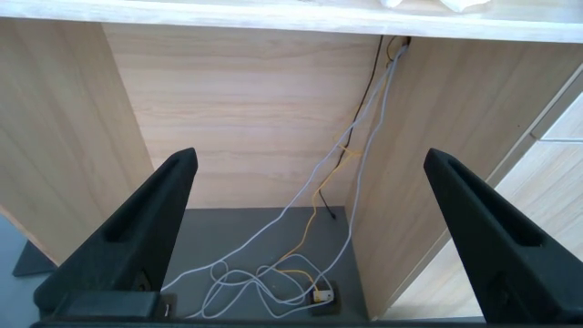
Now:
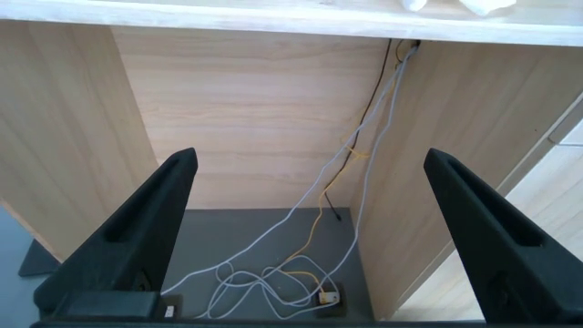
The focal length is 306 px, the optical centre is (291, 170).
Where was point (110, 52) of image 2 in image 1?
[102, 51]
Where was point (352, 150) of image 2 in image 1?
[345, 149]
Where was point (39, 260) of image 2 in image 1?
[33, 260]
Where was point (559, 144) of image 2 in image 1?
[541, 139]
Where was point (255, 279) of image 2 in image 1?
[250, 277]
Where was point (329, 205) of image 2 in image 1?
[323, 204]
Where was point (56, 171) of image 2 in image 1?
[47, 169]
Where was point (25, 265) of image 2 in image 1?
[20, 265]
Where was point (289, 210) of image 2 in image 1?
[282, 209]
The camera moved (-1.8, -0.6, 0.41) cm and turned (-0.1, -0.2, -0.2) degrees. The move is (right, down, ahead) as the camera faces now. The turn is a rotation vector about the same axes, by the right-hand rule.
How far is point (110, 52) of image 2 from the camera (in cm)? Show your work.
Same point in image 1: (102, 51)
Lens distortion: small
Without the rotation = (102, 51) rotated by (0.1, 0.2, 0.2) degrees = (104, 50)
Disparity in x = 104 - 110 = -6 px, too small to triangulate
Depth ~ 73.5 cm
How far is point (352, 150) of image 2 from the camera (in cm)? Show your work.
Same point in image 1: (345, 149)
Lens distortion: small
Without the rotation = (345, 149) rotated by (0.1, 0.2, 0.2) degrees = (346, 149)
Disparity in x = 346 - 352 = -6 px, too small to triangulate
Depth ~ 104.8 cm
